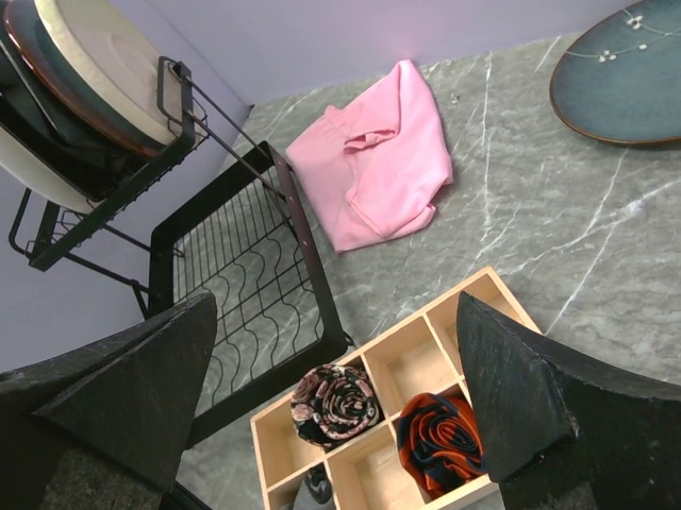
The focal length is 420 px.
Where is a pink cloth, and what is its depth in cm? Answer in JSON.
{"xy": [372, 164], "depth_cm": 59.8}
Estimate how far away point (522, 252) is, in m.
0.443
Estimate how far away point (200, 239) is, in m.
0.762
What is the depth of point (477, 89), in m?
0.591
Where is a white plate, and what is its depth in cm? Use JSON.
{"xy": [19, 162], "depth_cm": 41.1}
